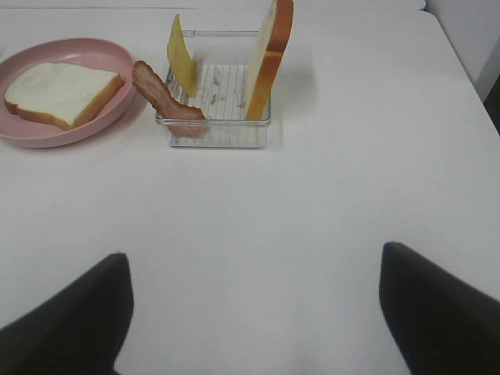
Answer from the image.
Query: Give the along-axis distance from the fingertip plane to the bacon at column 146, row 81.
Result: 34 cm
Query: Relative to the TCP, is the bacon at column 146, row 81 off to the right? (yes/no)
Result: No
